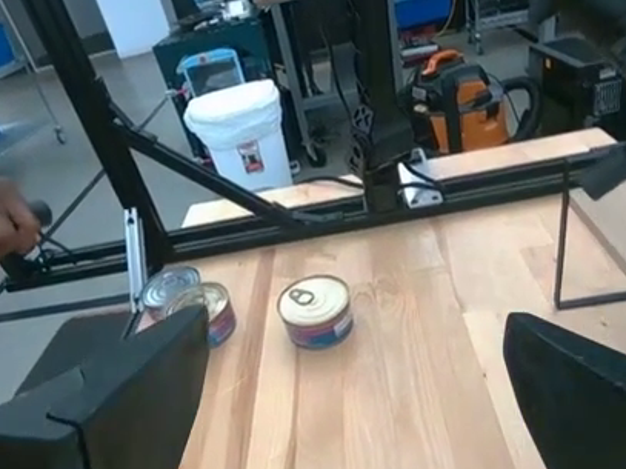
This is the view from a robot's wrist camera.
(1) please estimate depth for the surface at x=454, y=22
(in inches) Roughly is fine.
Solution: 147
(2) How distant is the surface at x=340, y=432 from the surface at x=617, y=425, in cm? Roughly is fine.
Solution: 43
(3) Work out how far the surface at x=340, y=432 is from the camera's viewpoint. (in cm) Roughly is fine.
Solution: 47
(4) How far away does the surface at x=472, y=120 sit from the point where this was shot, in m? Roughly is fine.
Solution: 2.08
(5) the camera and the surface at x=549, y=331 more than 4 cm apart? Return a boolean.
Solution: true
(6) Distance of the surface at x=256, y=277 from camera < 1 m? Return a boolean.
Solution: true
